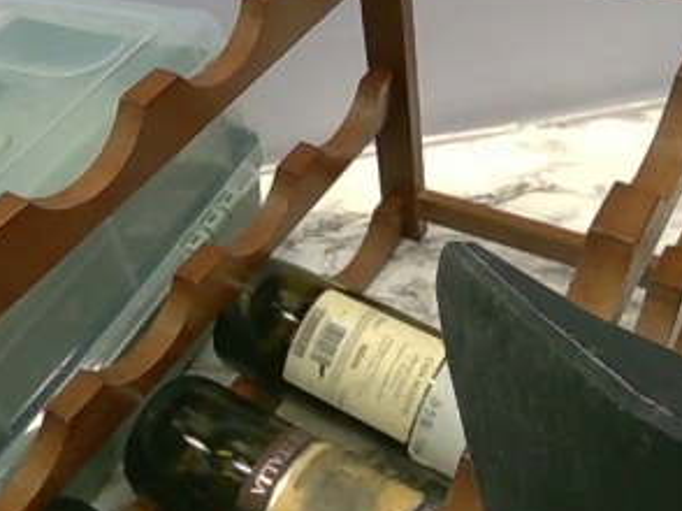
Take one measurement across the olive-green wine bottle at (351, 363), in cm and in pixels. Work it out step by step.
Real size: about 6.2 cm
Endpoints: (330, 406), (381, 304)
Size in pixels = sqrt((381 - 330)^2 + (406 - 304)^2) = 114 px
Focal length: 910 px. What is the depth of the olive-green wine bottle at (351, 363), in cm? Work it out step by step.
Distance from the camera = focal length * real size / size in pixels = 910 * 6.2 / 114 = 49.5 cm
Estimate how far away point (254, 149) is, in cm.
60.7
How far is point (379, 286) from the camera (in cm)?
64.0
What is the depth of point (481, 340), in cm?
12.4
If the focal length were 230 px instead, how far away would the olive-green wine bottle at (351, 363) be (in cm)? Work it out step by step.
Distance from the camera = focal length * real size / size in pixels = 230 * 6.2 / 114 = 12.5 cm
